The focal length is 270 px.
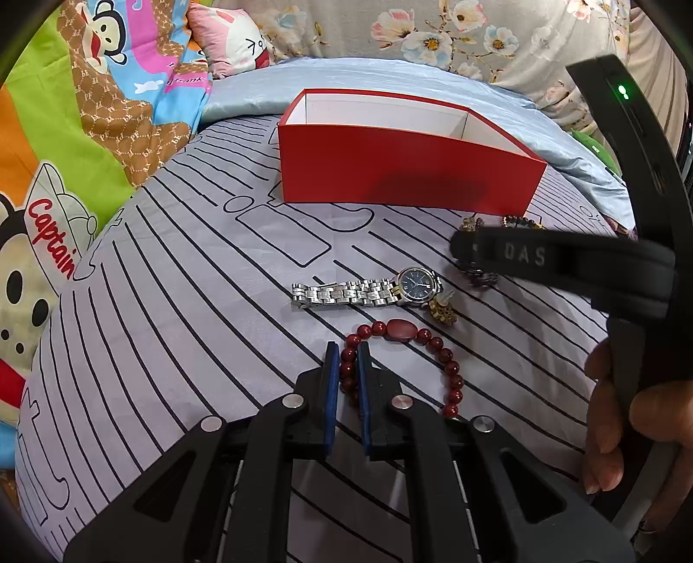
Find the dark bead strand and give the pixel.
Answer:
[481,277]

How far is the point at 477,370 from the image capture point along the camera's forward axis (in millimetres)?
125

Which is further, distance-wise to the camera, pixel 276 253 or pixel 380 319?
pixel 276 253

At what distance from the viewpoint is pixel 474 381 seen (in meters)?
0.121

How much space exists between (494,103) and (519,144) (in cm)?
67.9

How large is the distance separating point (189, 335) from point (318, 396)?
0.291 feet

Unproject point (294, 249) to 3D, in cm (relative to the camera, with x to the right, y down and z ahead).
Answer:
(-3.4, -2.1, 17.2)

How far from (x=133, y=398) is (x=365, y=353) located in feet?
0.412

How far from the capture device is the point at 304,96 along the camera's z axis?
0.880 feet

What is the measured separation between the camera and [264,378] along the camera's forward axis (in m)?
0.117

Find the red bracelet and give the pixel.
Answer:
(407, 360)

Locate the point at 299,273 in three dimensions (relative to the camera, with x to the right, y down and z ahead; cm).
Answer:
(-2.9, -0.5, 15.9)

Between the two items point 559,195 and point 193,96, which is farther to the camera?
point 193,96

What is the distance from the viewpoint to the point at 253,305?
143 mm

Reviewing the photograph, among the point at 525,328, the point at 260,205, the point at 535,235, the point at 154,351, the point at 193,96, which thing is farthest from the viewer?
the point at 193,96

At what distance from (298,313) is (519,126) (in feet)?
2.056

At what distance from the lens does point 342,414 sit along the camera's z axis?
0.109m

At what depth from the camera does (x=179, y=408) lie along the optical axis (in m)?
0.101

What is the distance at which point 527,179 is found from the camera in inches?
7.18
